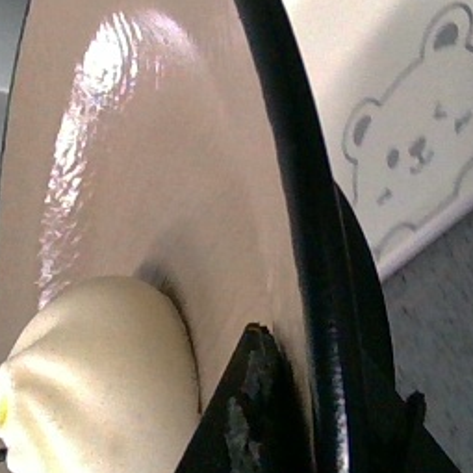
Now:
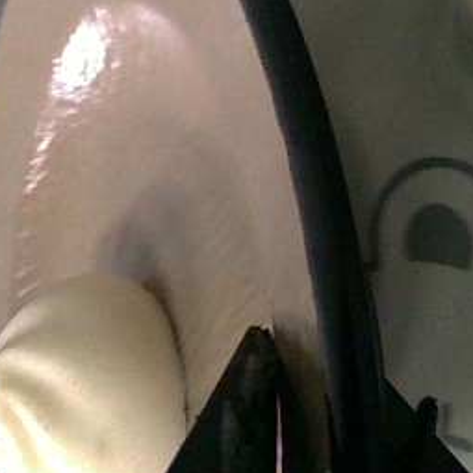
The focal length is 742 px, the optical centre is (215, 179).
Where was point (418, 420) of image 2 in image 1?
on the gripper
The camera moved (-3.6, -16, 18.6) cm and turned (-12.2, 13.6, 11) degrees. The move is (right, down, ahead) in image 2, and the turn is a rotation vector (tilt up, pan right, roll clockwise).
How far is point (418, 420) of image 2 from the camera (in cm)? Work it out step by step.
In image 1: it moves with the camera, so can't triangulate
Depth ≈ 7.7 cm
